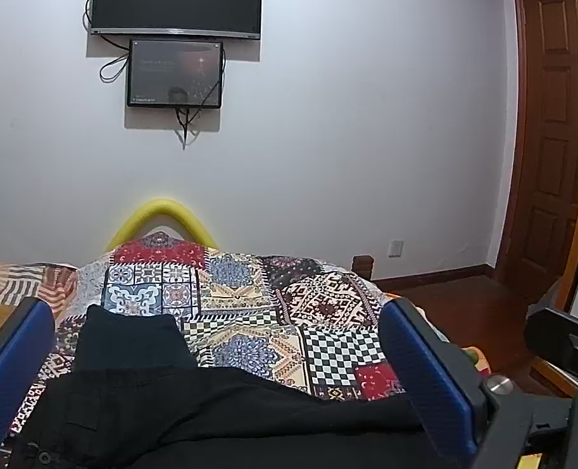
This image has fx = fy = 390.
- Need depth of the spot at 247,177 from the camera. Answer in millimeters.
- 1773mm
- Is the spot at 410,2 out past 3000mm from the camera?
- No
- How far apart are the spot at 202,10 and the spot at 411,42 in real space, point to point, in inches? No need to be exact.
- 44in
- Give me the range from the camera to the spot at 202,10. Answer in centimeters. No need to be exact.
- 140cm
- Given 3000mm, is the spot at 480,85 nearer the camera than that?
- Yes
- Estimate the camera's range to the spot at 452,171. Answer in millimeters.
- 2174mm
